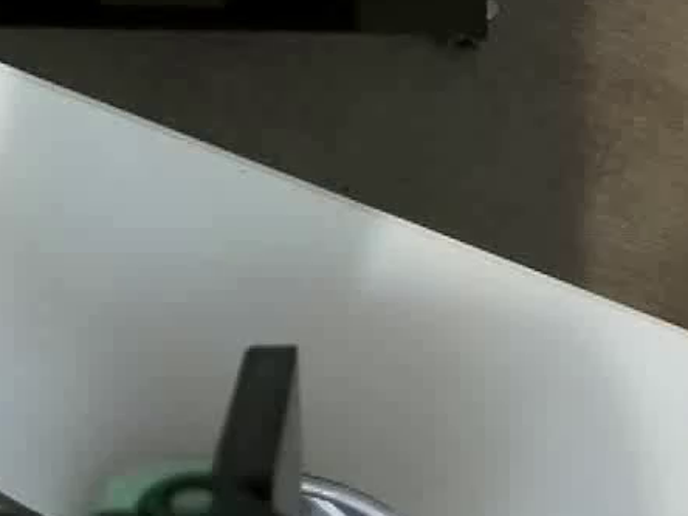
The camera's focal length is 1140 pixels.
- Does the camera see the spot at (676, 302) from a shorter distance than the spot at (206, 448)?
(A) No
(B) Yes
- A
- Quick one: depth of the spot at (188, 155)?
(A) 26.2 cm
(B) 41.8 cm
- B
- What depth would a depth sensor at the camera report for the spot at (428, 408)?
(A) 91.1 cm
(B) 43.4 cm
- B
- Tell me how far into the scene the spot at (471, 347) sits, measured from the camera.
(A) 27.1 cm
(B) 16.8 cm
(C) 43.7 cm
- C
- What distance separates the spot at (278, 228) from the camera?
(A) 22.3 cm
(B) 80.3 cm
(C) 42.3 cm
- C
- What's the 3D distance the spot at (428, 408) to the spot at (471, 347)?
(A) 5.2 cm
(B) 2.9 cm
- B
